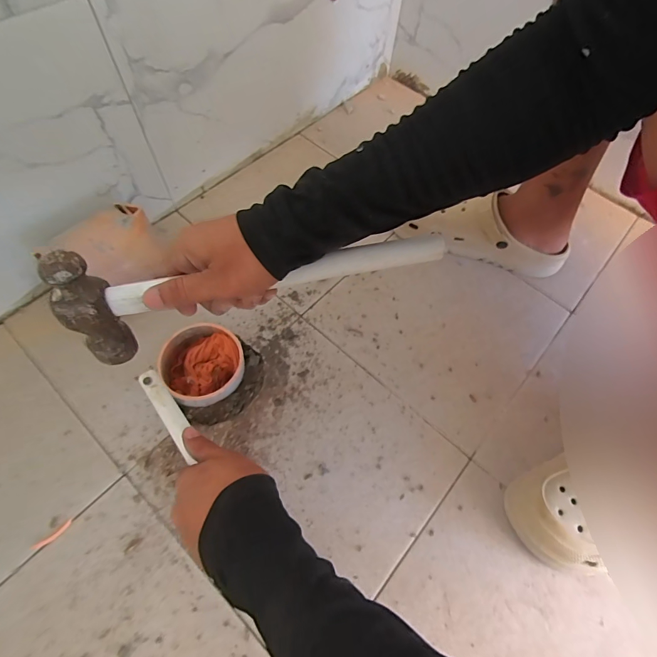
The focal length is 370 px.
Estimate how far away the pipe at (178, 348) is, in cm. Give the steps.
Opposite edges: (157, 365), (245, 365)
True span across the view ≈ 12.0 cm
Apparent span = 245 - 157 = 88 px
Depth = focal length · true span / apparent span = 370 · 12.0 / 88 = 50.5 cm
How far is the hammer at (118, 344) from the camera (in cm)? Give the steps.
Opposite edges: (38, 268), (443, 255)
True span across the view ≈ 34.1 cm
Apparent span = √((443 - 38)² + (268 - 255)²) = 405 px
Depth = focal length · true span / apparent span = 370 · 34.1 / 405 = 31.2 cm
